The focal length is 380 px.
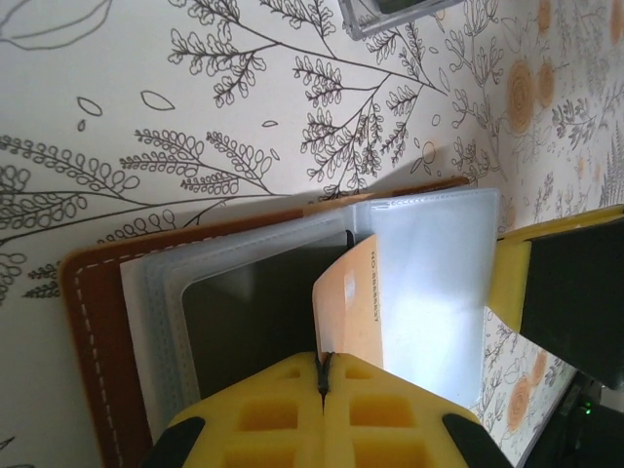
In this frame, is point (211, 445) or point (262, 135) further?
point (262, 135)

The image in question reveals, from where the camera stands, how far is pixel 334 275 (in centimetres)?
10.0

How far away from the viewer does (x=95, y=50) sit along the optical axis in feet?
0.236

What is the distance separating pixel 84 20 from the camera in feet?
0.231

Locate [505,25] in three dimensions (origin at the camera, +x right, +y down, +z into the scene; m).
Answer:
(0.095, -0.104, 0.187)

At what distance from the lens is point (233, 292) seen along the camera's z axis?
91 millimetres

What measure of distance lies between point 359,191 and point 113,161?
2.96 inches

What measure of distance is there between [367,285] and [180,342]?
0.190 ft

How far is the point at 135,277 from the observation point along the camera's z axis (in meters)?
0.076

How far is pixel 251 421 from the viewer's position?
0.231 feet

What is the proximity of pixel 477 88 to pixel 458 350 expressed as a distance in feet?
0.387

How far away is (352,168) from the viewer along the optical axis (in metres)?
0.123

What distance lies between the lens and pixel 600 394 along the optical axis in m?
0.366

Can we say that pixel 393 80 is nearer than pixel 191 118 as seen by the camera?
No

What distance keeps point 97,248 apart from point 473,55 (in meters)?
0.169

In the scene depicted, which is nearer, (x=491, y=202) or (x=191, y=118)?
(x=191, y=118)

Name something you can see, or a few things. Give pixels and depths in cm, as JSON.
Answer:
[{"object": "open card holder", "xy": [94, 331], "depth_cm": 7.5}, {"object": "orange credit card", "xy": [346, 302], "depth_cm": 10.6}]

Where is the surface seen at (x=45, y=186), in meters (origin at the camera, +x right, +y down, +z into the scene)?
(-0.050, -0.009, 0.069)
